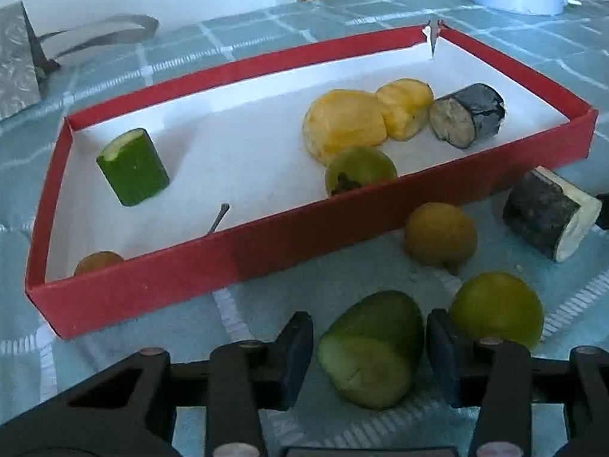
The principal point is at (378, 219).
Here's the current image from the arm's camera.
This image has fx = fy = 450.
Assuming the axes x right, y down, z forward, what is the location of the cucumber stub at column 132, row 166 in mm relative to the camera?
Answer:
(-129, -27, 219)
